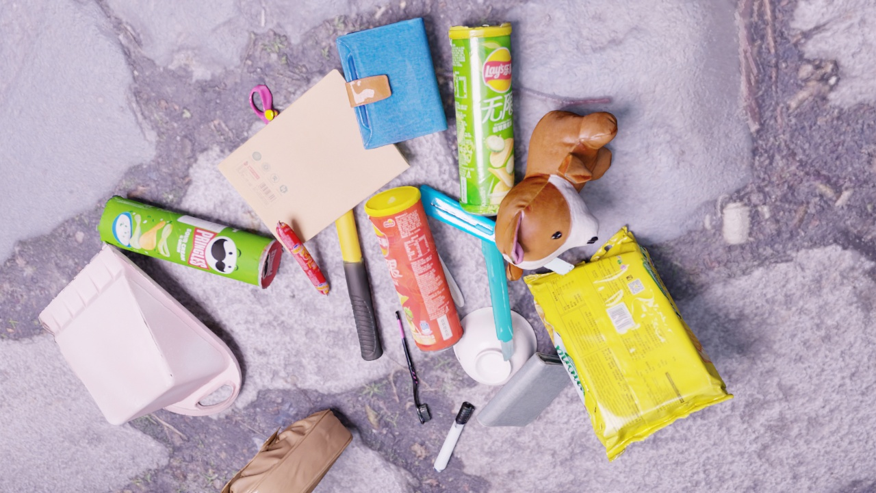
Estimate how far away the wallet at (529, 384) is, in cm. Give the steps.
Opposite edges: (556, 354), (487, 426)
Actual size across the line of sight ≈ 13.7 cm
Size in the image = sqrt((556 - 487)^2 + (426 - 354)^2) = 100 px
Focal length ≈ 630 px
Depth = focal length * actual size / size in the image = 630 * 13.7 / 100 = 86.3 cm
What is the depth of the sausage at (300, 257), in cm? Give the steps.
Opposite edges: (277, 223), (328, 293)
Actual size across the line of sight ≈ 11.6 cm
Size in the image = sqrt((328 - 277)^2 + (293 - 223)^2) = 87 px
Depth = focal length * actual size / size in the image = 630 * 11.6 / 87 = 84.0 cm
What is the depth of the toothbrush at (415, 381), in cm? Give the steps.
Opposite edges: (395, 312), (427, 421)
Actual size across the line of sight ≈ 16.5 cm
Size in the image = sqrt((427 - 395)^2 + (421 - 312)^2) = 114 px
Depth = focal length * actual size / size in the image = 630 * 16.5 / 114 = 91.2 cm
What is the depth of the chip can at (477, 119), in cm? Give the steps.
Opposite edges: (480, 26), (487, 215)
Actual size across the line of sight ≈ 22.3 cm
Size in the image = sqrt((487 - 480)^2 + (215 - 26)^2) = 189 px
Depth = focal length * actual size / size in the image = 630 * 22.3 / 189 = 74.3 cm
